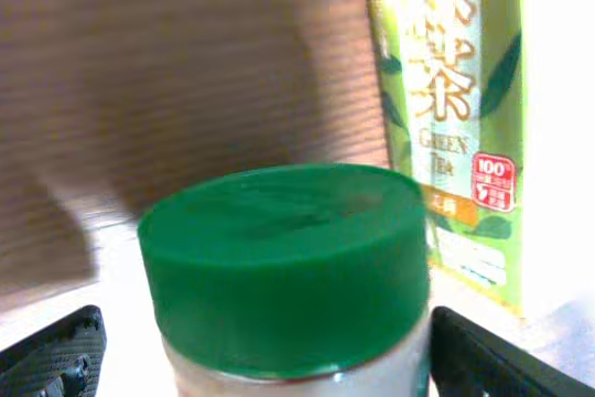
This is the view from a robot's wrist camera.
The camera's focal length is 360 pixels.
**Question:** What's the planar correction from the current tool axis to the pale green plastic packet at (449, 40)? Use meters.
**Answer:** To center the pale green plastic packet at (449, 40) on the tool axis, the gripper moves 0.049 m to the right and 0.069 m up.

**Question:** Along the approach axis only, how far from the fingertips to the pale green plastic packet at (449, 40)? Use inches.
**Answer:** About 1.1 in along the axis.

